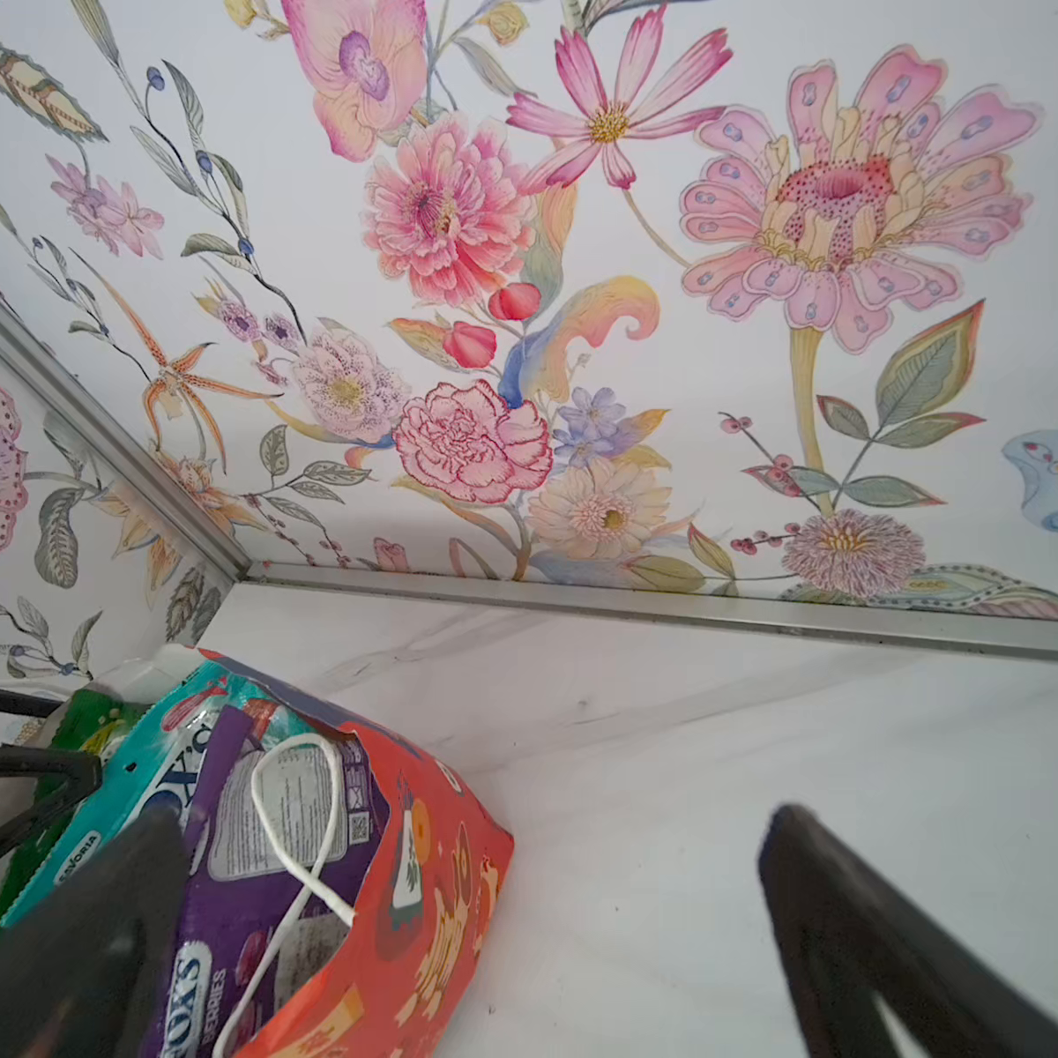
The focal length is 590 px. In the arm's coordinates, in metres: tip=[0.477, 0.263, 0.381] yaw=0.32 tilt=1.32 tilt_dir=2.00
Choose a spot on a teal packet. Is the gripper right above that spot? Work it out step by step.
Teal packet: pixel (151, 773)
Going straight down, the gripper lands: below the image
Gap right in the image ≈ -0.205 m
Gap up in the image ≈ 0.092 m
Image right, in the arm's axes = (cos(yaw), sin(yaw)) = (cos(0.32), sin(0.32)) = (0.949, 0.315)
Image up, in the arm's axes = (-sin(yaw), cos(yaw)) = (-0.315, 0.949)
Move = gap right · image right + gap up · image up = -0.205 · (0.949, 0.315) + 0.092 · (-0.315, 0.949) = (-0.224, 0.023) m
Target = tip + move = (0.477, 0.263) + (-0.224, 0.023) = (0.253, 0.286) m
Length of the move = √((-0.224)² + 0.023²) = 0.225 m
Lined up (within 0.02 m)? 0.225 ≥ 0.02, so no
